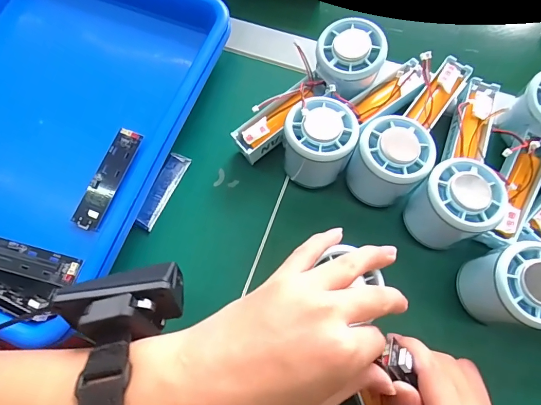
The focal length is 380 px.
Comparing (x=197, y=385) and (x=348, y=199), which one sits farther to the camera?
(x=348, y=199)

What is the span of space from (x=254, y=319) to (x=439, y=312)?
194mm

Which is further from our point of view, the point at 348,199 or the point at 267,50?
the point at 267,50

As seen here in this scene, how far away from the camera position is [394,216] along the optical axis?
0.33 m

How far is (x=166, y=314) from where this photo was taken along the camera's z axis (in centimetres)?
23.3

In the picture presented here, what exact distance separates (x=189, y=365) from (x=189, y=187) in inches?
7.30

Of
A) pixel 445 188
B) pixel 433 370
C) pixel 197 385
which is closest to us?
pixel 197 385

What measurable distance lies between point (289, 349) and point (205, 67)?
0.852 feet

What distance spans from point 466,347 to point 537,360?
5.0cm

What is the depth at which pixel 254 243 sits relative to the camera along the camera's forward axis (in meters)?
0.33

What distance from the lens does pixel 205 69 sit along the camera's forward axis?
34.6 centimetres

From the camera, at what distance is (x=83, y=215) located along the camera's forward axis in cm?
32.0

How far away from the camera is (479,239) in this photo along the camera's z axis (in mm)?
320

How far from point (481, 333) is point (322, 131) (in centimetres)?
20.9

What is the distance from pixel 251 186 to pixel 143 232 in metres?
0.10

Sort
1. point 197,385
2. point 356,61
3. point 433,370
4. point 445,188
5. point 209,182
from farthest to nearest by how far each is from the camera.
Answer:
point 209,182 → point 356,61 → point 445,188 → point 433,370 → point 197,385

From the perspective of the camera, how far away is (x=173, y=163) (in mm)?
352

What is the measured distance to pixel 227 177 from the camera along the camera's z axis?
0.35 meters

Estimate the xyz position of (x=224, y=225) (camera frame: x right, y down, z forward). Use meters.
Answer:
(-0.040, 0.020, 0.338)

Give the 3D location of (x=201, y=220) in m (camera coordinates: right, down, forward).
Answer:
(-0.061, 0.016, 0.339)

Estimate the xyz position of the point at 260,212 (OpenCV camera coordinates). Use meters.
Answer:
(-0.009, 0.008, 0.340)

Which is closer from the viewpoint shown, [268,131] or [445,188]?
[445,188]

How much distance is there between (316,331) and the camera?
0.19 metres
